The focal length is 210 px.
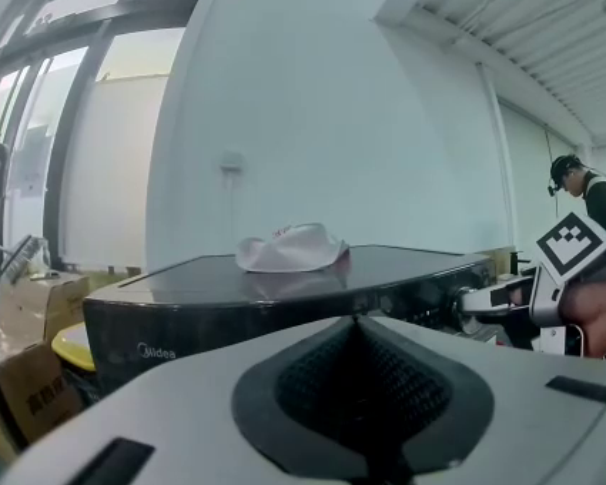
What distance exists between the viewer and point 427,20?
3.339 feet

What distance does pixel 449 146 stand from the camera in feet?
3.842

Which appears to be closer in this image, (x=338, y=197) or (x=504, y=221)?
(x=338, y=197)

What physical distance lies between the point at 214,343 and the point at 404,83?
5.415 feet

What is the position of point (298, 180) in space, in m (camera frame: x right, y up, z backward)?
(-0.027, 0.301, -1.033)

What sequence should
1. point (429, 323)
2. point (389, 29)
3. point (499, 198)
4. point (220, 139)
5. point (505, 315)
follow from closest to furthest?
point (505, 315) < point (429, 323) < point (220, 139) < point (389, 29) < point (499, 198)

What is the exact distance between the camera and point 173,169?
954 millimetres

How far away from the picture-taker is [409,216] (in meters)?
1.130

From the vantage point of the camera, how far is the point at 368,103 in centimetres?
107.0

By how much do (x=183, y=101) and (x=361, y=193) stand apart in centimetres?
104.8

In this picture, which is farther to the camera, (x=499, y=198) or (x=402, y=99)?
(x=499, y=198)

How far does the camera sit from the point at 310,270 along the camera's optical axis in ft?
1.169

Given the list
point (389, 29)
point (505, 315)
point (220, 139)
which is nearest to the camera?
point (505, 315)

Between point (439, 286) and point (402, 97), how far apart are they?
1.401m

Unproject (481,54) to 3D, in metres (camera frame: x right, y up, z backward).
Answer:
(1.603, 1.778, -1.120)

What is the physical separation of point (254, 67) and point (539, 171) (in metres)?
3.422

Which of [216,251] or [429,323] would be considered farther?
[216,251]

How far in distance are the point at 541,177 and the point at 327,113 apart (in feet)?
9.919

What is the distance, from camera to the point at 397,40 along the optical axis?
1.089 metres

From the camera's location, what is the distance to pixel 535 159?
162.9 centimetres

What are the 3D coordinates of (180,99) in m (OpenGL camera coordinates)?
(-0.663, 0.696, -0.932)

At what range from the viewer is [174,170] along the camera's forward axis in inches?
37.63

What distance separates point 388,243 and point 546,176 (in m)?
3.019
